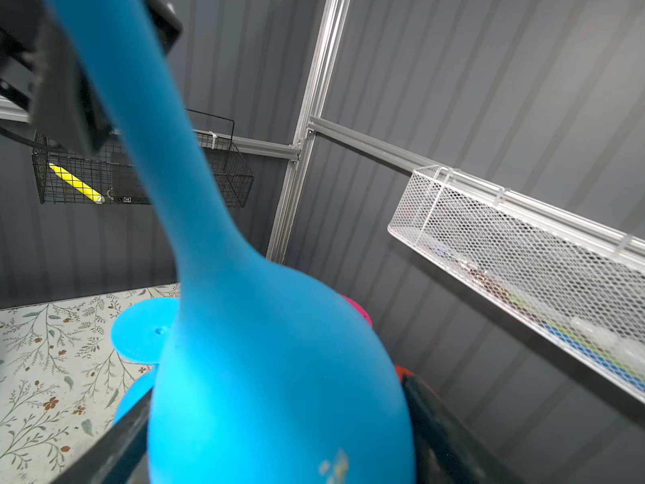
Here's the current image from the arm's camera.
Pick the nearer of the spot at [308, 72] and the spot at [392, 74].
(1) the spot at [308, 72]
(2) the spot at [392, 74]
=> 2
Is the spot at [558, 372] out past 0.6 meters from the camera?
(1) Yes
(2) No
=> 2
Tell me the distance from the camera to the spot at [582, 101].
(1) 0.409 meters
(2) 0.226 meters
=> 1
